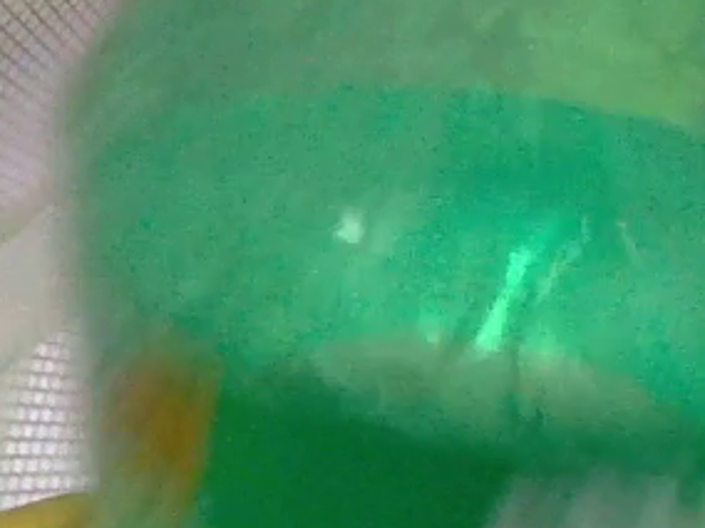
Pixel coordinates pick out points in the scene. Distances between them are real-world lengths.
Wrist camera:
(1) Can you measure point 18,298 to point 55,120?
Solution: around 5.5 cm
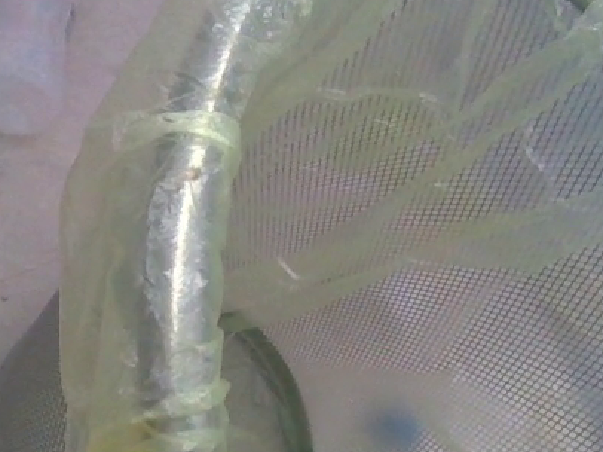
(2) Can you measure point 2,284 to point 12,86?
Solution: around 11.5 cm
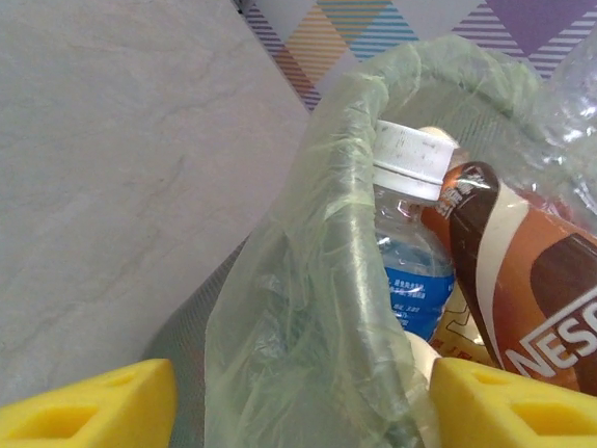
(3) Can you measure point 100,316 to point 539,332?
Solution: around 30.7 cm
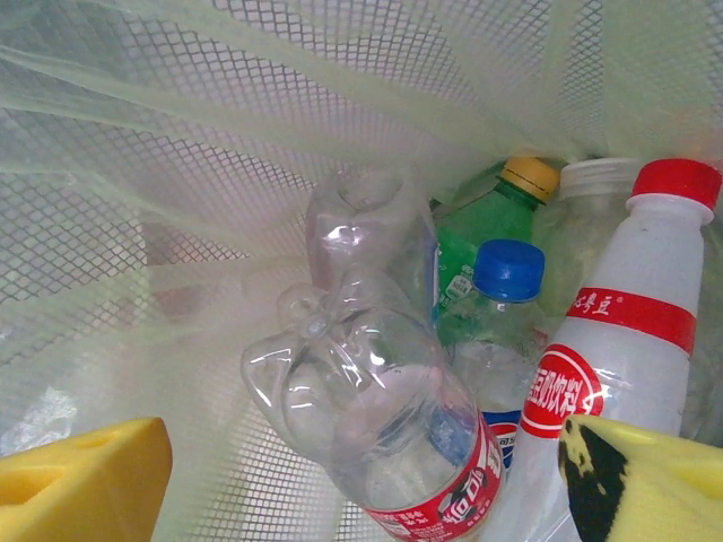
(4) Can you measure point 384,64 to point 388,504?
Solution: around 13.9 cm
